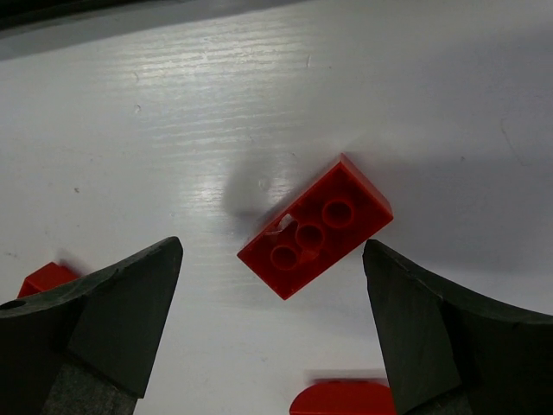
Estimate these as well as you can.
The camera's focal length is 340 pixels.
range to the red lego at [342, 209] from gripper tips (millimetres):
35
